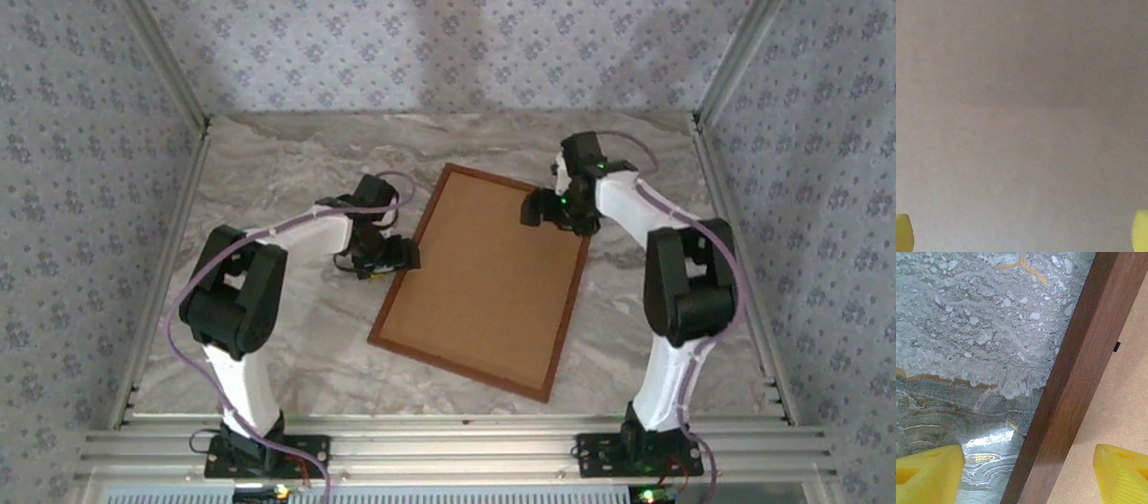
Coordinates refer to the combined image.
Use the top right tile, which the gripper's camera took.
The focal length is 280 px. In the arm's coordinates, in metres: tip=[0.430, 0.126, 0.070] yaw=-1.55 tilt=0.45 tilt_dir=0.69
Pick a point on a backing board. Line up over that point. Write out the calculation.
Backing board: at (1004, 91)
Spot straight below the gripper: (1051, 179)
Offset right in the picture ≈ -0.023 m
Offset up in the picture ≈ 0.045 m
Picture right, in the arm's axes = (cos(yaw), sin(yaw)) = (cos(-1.55), sin(-1.55)) = (0.021, -1.000)
Picture up, in the arm's axes = (-sin(yaw), cos(yaw)) = (1.000, 0.021)
Move = offset right × picture right + offset up × picture up = -0.023 × (0.021, -1.000) + 0.045 × (1.000, 0.021) = (0.045, 0.024) m
Target = tip + move = (0.430, 0.126) + (0.045, 0.024) = (0.475, 0.150) m
Distance to move = √(0.045² + 0.024²) = 0.051 m
Lined up to begin with (within 0.02 m)? 0.051 ≥ 0.02, so no
